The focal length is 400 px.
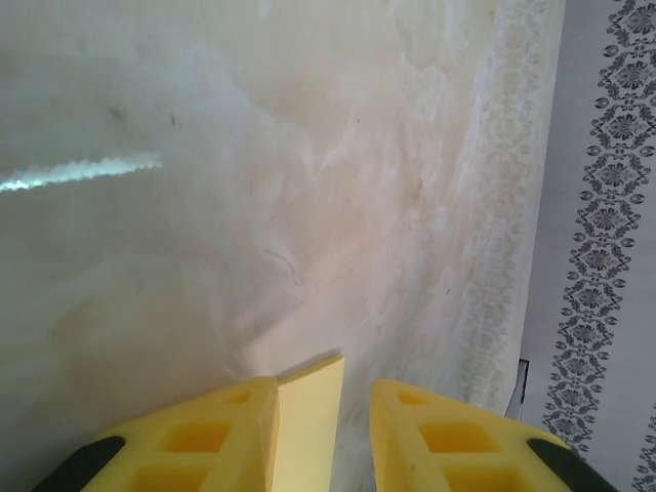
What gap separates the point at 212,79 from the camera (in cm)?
7.6

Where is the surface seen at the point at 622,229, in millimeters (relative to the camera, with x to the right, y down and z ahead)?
(405, -27, 537)

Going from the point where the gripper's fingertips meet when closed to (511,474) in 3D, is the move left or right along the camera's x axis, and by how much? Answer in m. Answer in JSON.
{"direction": "right", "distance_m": 0.027}

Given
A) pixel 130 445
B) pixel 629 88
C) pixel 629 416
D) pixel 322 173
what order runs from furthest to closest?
pixel 629 416
pixel 629 88
pixel 322 173
pixel 130 445

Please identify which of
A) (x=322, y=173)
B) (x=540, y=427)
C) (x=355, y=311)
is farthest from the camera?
(x=540, y=427)

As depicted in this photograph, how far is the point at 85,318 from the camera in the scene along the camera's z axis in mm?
64

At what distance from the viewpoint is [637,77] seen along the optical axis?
0.48 m

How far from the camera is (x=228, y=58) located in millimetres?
78

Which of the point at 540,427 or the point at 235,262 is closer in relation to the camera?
the point at 235,262

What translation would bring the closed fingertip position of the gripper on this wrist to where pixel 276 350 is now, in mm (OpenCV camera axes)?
(-13, -8, 12)

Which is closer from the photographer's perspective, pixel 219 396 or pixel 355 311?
pixel 219 396

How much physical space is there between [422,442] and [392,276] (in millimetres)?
99

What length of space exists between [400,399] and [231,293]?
0.137 ft

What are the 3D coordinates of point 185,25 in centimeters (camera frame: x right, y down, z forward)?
(-2.4, -3.9, 7.0)

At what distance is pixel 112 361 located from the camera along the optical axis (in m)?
0.07

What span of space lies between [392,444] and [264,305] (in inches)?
1.74

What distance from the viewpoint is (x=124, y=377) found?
0.232 ft

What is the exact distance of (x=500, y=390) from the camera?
459 mm

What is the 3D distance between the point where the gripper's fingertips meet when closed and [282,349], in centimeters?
1.9

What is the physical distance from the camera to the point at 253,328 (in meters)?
0.10

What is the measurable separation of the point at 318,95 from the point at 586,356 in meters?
0.68

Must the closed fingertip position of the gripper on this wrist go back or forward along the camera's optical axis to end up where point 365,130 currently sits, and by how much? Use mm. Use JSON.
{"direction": "forward", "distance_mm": 31}

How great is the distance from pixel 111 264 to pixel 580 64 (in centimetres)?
61.3

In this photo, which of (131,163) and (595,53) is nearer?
(131,163)

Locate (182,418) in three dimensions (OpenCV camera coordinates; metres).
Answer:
(-0.024, 0.030, 0.070)

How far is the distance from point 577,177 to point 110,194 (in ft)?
2.04

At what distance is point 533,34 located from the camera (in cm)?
30.8
